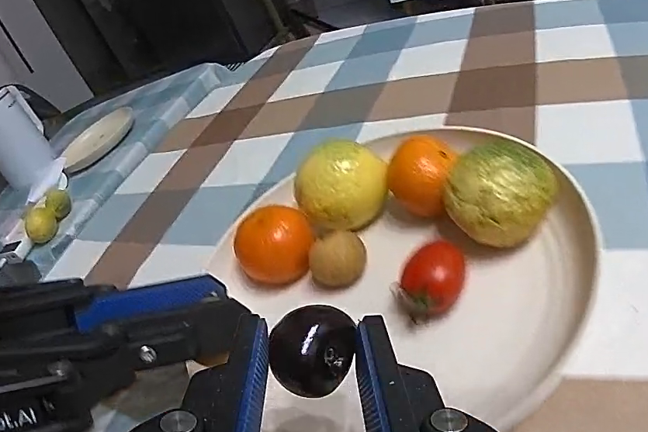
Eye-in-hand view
Input: Which way should the gripper drift, left or right, to bump into the plate located at (108, 129)?
Output: Left.
Input: Is a leftward move in the image the correct choice for getting from the wrinkled yellow-green fruit located at (500, 188) to the tan round fruit located at (336, 259)?
Output: Yes.
Input: Which direction, right or left in the image, do you nudge the wrinkled yellow-green fruit located at (500, 188) to move it farther from the tan round fruit located at (336, 259)?
Output: Right.
